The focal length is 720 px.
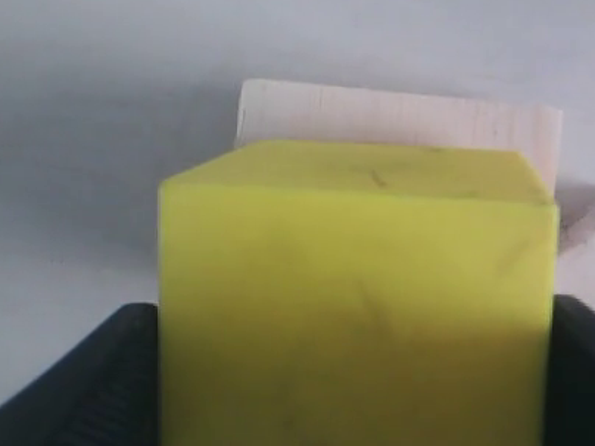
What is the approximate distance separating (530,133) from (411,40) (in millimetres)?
90

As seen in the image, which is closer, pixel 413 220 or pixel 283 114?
pixel 413 220

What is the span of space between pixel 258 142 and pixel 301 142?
10 millimetres

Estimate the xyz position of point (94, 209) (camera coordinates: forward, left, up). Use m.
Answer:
(0.283, 0.077, 0.005)

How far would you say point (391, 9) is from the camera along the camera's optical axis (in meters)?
0.245

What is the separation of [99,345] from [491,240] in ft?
0.176

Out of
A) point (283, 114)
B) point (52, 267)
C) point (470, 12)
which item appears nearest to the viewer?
point (283, 114)

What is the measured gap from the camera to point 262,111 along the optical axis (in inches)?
7.14

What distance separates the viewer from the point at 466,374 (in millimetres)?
101

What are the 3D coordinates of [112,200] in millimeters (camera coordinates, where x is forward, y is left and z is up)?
(280, 70, 9)

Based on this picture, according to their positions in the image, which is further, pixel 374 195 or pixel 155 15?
pixel 155 15

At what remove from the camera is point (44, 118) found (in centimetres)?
28.1

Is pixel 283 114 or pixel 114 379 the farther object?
pixel 283 114

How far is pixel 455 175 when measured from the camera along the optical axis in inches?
4.73

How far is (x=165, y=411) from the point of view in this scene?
0.108 m

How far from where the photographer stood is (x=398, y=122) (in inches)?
6.81

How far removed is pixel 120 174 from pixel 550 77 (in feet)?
0.524

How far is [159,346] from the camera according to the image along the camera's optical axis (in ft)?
0.357

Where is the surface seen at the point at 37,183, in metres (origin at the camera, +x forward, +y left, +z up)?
(0.286, 0.099, 0.016)

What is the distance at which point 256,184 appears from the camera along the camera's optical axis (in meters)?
0.101

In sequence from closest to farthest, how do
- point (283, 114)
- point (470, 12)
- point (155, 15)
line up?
point (283, 114), point (470, 12), point (155, 15)
